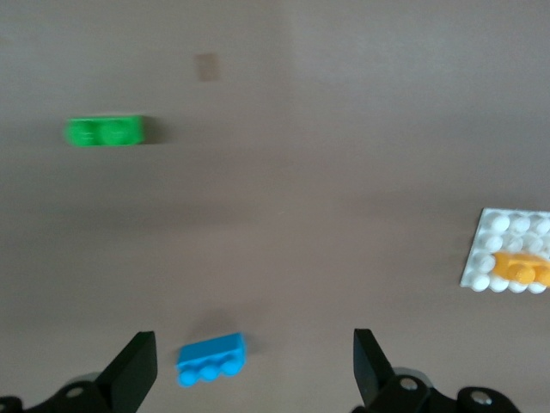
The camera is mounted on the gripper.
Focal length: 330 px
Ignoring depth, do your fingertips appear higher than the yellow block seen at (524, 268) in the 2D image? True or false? False
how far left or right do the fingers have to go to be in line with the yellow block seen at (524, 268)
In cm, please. Right: 34.5 cm
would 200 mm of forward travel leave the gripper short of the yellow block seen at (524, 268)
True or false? True
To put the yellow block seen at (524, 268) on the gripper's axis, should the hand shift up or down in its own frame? Down
